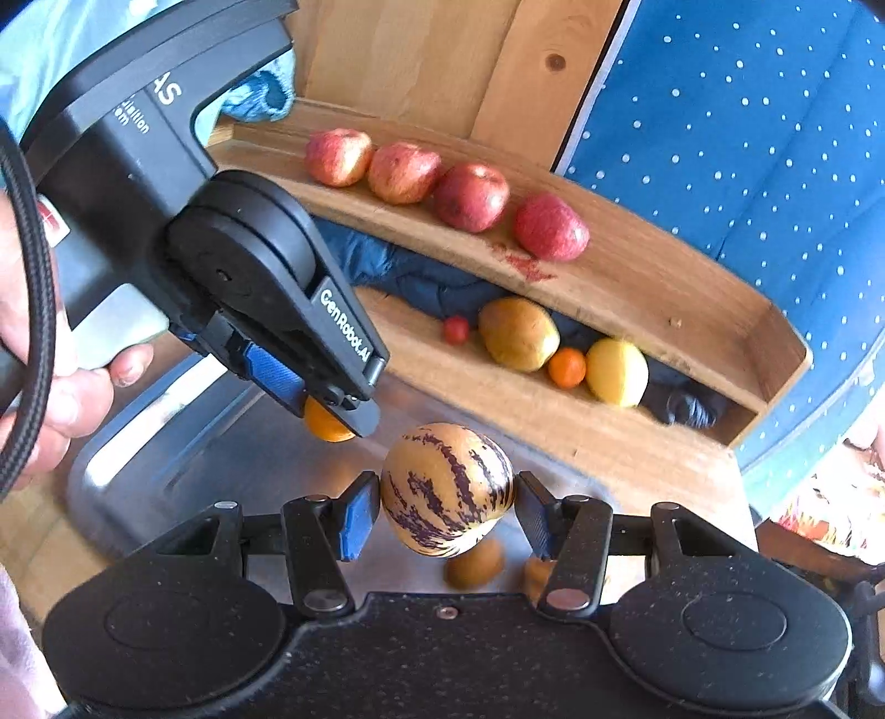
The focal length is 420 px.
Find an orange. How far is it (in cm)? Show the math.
Position in the image: (567, 368)
Opposite edges: (554, 383), (580, 352)
Span in pixels = √((580 - 554)² + (383 - 352)²) = 40 px
Physical span ≈ 3.4 cm
Depth = focal length × physical span / span in pixels = 420 × 3.4 / 40 = 35.7 cm
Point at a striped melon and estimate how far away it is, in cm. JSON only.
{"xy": [447, 480], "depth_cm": 12.5}
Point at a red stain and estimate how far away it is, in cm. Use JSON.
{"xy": [526, 265], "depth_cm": 34.8}
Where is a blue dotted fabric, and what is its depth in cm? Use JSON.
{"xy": [735, 123], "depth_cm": 26.0}
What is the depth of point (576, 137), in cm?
34.2
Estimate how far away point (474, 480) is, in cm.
12.6
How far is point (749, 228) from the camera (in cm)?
32.8
